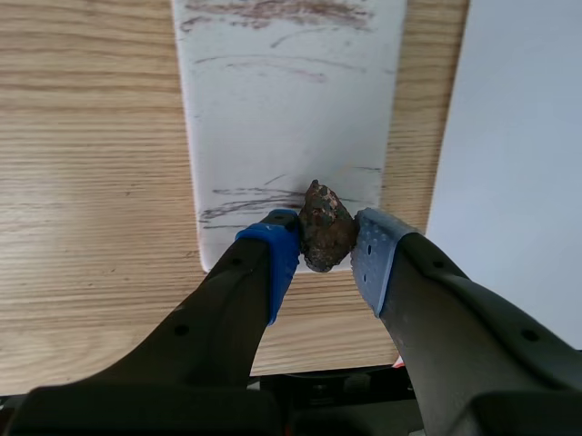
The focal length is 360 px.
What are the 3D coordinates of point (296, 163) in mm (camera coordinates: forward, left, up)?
(106, -1, 18)

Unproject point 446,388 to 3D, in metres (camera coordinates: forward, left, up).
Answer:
(0.093, -0.040, -0.043)

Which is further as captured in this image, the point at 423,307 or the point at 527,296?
the point at 527,296

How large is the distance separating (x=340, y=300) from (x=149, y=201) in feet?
0.28

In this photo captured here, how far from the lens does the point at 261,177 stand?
107mm

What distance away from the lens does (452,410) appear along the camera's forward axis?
0.09 metres

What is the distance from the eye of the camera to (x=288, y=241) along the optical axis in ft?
0.39

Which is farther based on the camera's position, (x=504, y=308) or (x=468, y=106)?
(x=468, y=106)

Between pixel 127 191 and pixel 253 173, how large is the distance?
1.74 inches

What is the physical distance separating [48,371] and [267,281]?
11.0cm

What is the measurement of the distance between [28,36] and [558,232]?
0.20 m

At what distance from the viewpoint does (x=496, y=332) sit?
7.6 centimetres

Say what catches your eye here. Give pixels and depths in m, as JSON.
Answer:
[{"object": "brown mineral", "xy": [325, 228], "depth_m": 0.125}, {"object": "white plate", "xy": [283, 109], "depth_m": 0.098}]

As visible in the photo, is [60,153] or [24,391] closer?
[60,153]

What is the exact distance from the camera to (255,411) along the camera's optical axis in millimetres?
54

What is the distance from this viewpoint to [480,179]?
130mm

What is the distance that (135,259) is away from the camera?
12.9cm

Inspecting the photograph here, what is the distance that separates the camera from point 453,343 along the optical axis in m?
0.09
